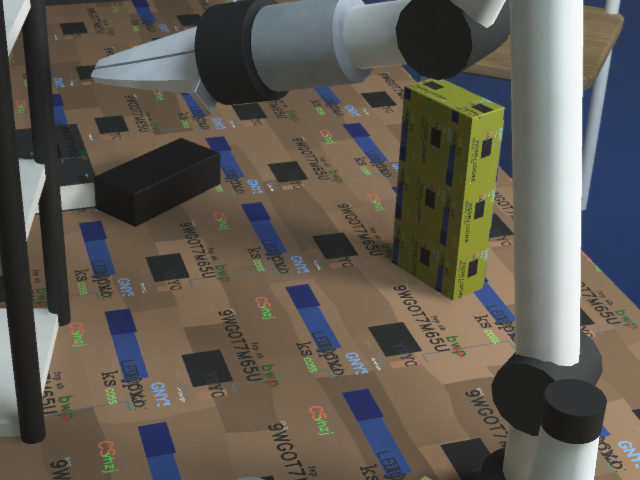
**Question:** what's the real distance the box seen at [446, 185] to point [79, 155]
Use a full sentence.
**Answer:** Measured point to point, the box seen at [446, 185] and point [79, 155] are 41.7 centimeters apart.

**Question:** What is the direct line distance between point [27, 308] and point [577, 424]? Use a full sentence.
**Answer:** Taking depth into account, point [27, 308] and point [577, 424] are 42.3 centimeters apart.

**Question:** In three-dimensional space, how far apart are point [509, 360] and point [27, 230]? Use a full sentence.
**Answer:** A string stretched from point [509, 360] to point [27, 230] would measure 36.0 centimeters.

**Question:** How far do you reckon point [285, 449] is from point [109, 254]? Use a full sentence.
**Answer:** The vector from point [285, 449] to point [109, 254] has a length of 32.7 centimeters.

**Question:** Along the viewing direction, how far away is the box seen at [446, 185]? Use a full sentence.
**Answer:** The depth of the box seen at [446, 185] is 105.0 centimeters.

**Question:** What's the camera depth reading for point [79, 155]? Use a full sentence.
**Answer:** The distance from the camera to point [79, 155] is 125.5 centimeters.

